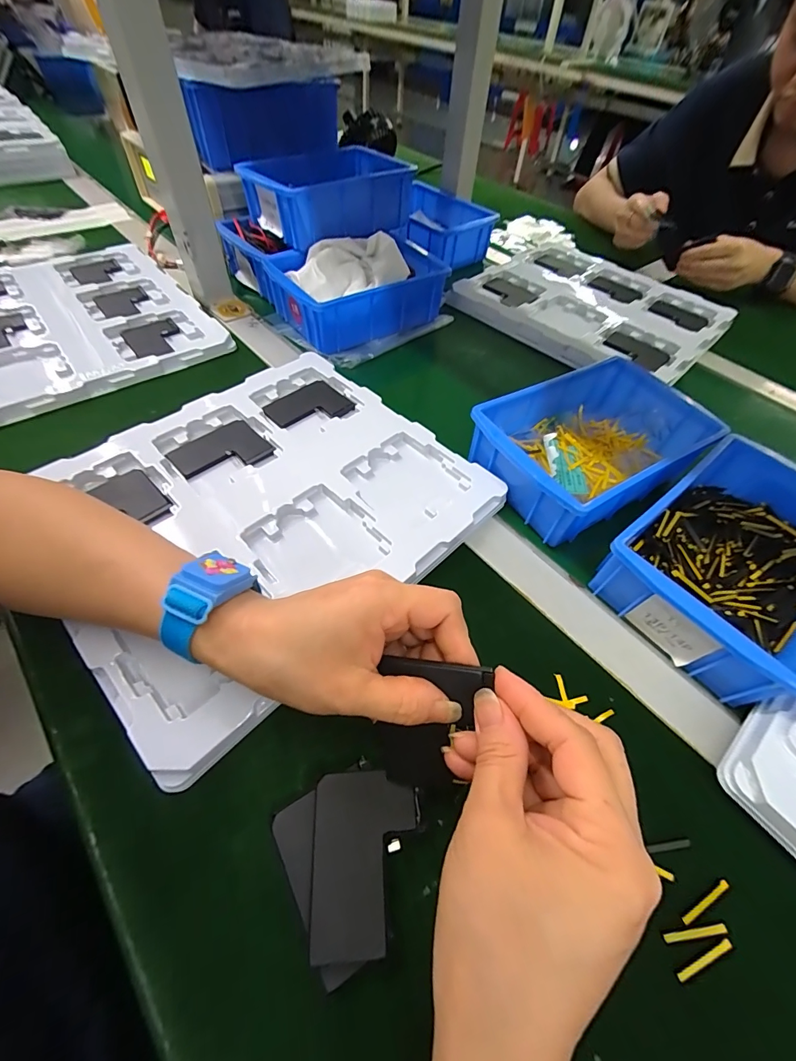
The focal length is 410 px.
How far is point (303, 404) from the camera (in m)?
0.420
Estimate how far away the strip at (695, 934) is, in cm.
21.0
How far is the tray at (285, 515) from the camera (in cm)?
33.8
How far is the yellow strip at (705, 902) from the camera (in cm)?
21.8
